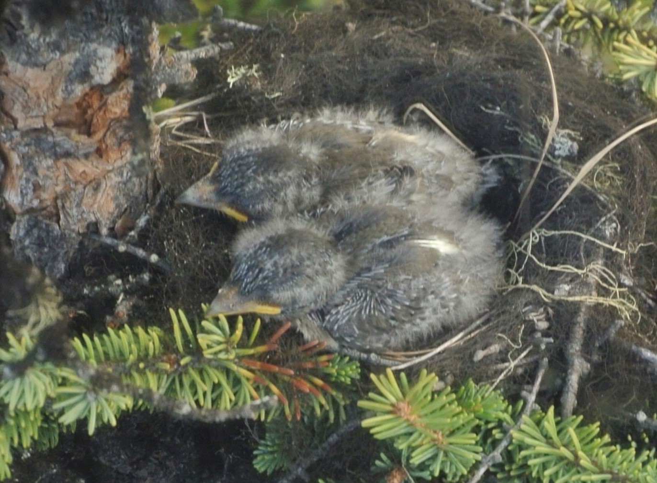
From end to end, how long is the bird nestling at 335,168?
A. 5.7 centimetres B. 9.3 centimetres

B

